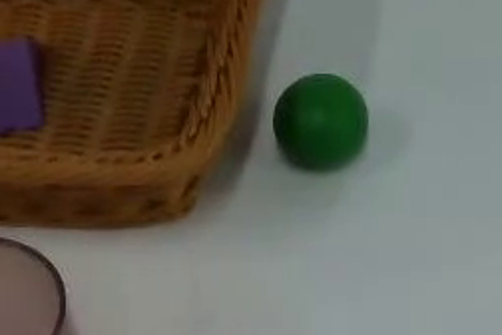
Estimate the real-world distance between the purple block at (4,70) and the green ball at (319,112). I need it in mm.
147 mm
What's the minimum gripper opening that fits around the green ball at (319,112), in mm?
43 mm
